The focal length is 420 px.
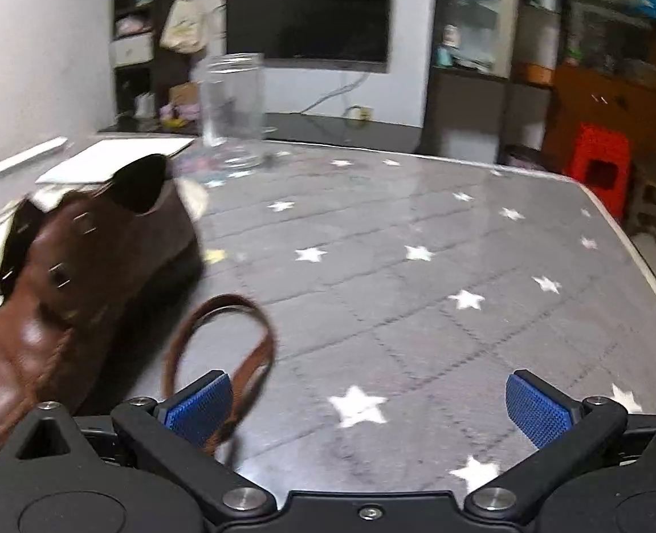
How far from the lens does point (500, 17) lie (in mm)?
1529

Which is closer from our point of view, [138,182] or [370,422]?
[370,422]

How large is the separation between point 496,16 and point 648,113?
108.1cm

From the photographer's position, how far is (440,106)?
205.9cm

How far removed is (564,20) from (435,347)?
2371mm

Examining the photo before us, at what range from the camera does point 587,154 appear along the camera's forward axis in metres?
1.754

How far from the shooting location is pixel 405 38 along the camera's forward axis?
2.038 meters

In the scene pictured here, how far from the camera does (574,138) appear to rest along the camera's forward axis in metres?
1.874

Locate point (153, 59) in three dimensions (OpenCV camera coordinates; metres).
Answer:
(-1.077, -1.233, 2.180)

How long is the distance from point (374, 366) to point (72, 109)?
259.2 cm

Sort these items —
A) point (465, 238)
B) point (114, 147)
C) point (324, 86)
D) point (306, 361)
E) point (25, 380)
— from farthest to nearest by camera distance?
point (324, 86)
point (114, 147)
point (465, 238)
point (306, 361)
point (25, 380)

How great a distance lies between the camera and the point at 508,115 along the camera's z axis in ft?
6.514

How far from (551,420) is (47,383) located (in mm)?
195

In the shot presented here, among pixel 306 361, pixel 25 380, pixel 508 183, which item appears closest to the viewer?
pixel 25 380

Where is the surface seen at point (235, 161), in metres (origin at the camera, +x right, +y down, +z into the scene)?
(-0.116, -0.129, 0.502)

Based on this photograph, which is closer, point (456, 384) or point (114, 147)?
point (456, 384)

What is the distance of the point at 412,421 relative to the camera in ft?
0.644

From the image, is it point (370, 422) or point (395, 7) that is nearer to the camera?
point (370, 422)

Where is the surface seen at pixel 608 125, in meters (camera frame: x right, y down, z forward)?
(1.531, -0.799, 1.873)

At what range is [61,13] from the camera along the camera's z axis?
1.727 m

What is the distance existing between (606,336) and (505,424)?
120 mm

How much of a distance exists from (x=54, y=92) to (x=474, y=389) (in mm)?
2574

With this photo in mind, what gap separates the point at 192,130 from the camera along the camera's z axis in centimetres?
219.9
